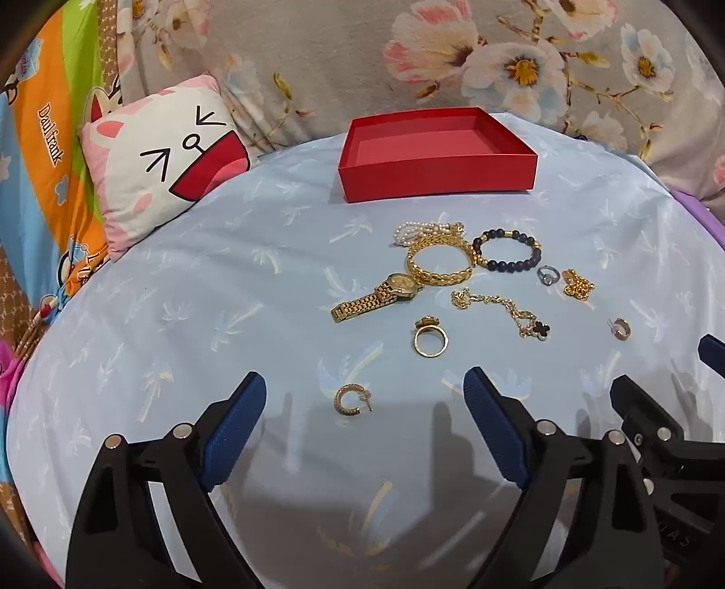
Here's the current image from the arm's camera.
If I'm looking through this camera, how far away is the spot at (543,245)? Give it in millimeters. 217
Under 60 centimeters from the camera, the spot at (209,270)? Yep.
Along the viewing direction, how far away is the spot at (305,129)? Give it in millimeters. 525
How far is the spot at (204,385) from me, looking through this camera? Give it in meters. 0.159
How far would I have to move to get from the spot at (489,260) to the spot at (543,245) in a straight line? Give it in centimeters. 7.1
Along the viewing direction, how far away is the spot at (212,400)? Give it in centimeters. 15.0
